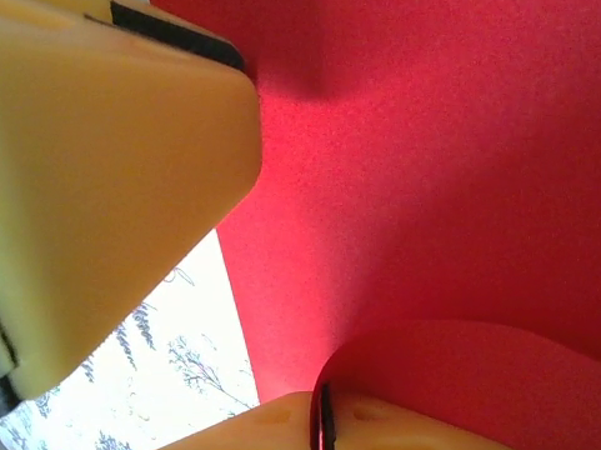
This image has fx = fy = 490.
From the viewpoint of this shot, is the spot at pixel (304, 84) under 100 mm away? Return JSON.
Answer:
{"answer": true}
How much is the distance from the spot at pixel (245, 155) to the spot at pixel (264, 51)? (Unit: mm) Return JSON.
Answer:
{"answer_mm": 24}
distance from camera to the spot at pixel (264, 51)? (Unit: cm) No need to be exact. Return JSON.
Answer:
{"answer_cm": 8}
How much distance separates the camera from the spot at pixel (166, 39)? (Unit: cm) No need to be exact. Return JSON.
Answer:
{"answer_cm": 8}
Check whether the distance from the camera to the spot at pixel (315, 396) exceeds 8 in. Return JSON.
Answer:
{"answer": false}
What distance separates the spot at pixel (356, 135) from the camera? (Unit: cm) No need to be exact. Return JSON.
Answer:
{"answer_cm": 7}
